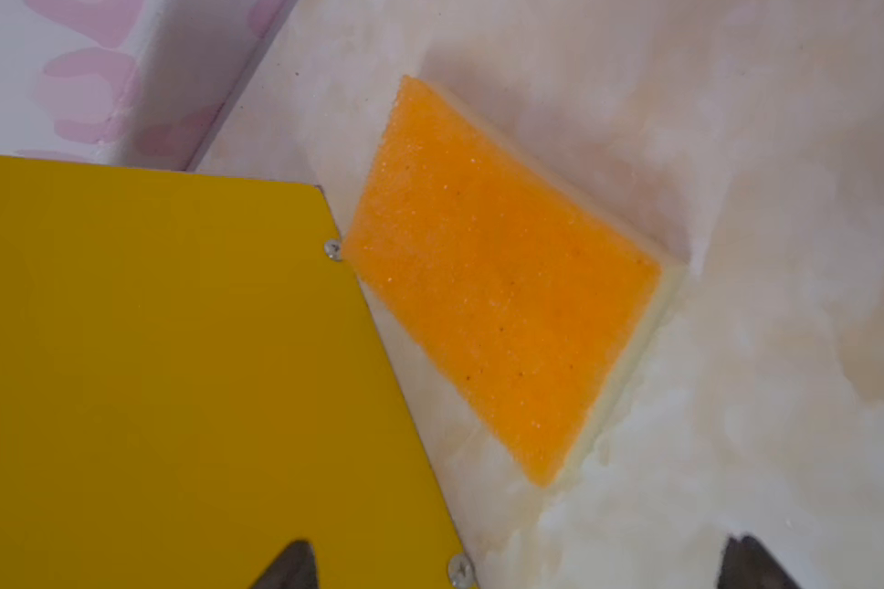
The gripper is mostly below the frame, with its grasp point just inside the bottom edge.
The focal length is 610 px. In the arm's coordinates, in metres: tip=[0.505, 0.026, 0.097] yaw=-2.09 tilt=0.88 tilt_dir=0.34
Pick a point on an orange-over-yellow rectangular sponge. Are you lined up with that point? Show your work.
Orange-over-yellow rectangular sponge: pixel (524, 284)
Spot straight below the gripper: (733, 449)
Offset right in the image: about -0.052 m
Offset up in the image: about 0.038 m
Image right, in the arm's axes = (cos(yaw), sin(yaw)) = (cos(-2.09), sin(-2.09)) = (-0.496, -0.868)
Image up, in the arm's axes = (-sin(yaw), cos(yaw)) = (0.868, -0.496)
Move = offset right * image right + offset up * image up = -0.052 * (-0.496, -0.868) + 0.038 * (0.868, -0.496) = (0.059, 0.026) m
New position = tip + move = (0.505, 0.026) + (0.059, 0.026) = (0.564, 0.052) m
Length of the move = sqrt(0.059^2 + 0.026^2) = 0.064 m
Lined up (within 0.02 m)? 0.064 >= 0.02, so no
